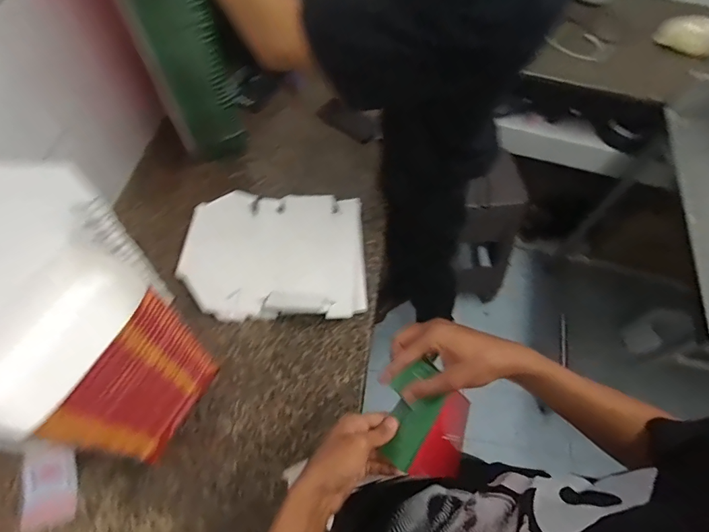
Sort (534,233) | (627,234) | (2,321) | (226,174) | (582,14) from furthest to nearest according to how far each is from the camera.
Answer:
1. (534,233)
2. (627,234)
3. (582,14)
4. (226,174)
5. (2,321)

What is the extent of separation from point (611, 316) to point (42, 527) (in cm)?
194.3

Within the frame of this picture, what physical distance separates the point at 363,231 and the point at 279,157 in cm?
42.0

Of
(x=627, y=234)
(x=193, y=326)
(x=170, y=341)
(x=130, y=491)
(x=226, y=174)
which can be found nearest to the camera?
(x=170, y=341)

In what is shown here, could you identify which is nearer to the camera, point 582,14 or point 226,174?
point 226,174

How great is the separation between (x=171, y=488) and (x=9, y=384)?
0.308 m

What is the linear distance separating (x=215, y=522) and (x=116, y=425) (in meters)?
0.241

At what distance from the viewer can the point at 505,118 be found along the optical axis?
1.367 meters

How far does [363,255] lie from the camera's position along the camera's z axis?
2.822 ft

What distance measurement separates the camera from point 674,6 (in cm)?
136.5

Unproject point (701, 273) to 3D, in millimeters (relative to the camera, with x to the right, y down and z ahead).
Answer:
(781, 18, 927)

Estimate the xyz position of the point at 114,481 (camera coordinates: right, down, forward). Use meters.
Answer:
(-0.379, 0.339, 0.632)

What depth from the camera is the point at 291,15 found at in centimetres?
48.2

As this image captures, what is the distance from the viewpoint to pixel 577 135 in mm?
1346

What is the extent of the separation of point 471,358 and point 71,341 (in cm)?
47.1

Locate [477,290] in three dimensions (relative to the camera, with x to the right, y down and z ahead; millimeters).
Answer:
(507, 102, 1689)

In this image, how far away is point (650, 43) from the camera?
4.161 feet

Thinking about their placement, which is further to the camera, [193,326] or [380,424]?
[193,326]

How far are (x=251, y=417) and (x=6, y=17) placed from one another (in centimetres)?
72.4

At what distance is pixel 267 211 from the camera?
2.950 ft

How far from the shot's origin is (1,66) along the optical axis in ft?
2.000

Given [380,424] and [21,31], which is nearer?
[380,424]

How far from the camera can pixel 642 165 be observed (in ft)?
4.247
